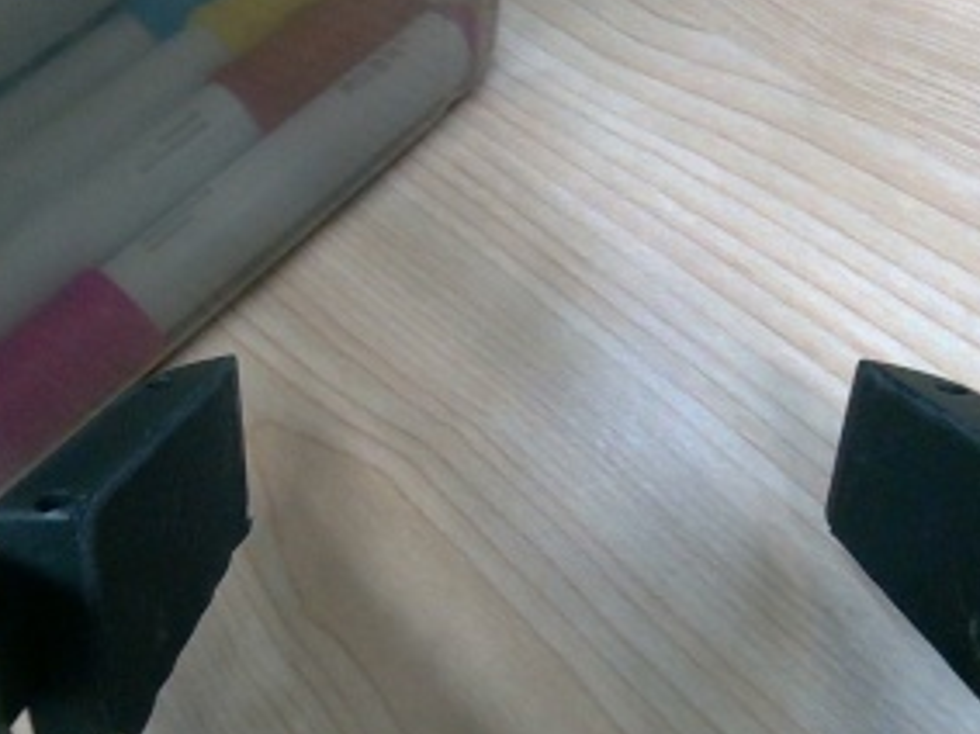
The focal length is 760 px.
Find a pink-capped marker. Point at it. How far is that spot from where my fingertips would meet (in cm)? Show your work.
Where the fingertips would meet: pixel (522, 410), depth ≈ 11.2 cm
Pink-capped marker: pixel (32, 382), depth ≈ 11.3 cm
Ahead = object depth - fingertip depth = 11.3 - 11.2 = 0.1 cm
Right of the fingertips ≈ -7.4 cm
Down from the fingertips ≈ -0.4 cm
Total distance = √(ahead² + right² + down²) = √(0.1² + (-7.4)² + (-0.4)²) = 7.4 cm
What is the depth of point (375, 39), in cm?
14.3
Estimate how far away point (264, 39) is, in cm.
14.1
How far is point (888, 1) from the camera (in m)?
0.171
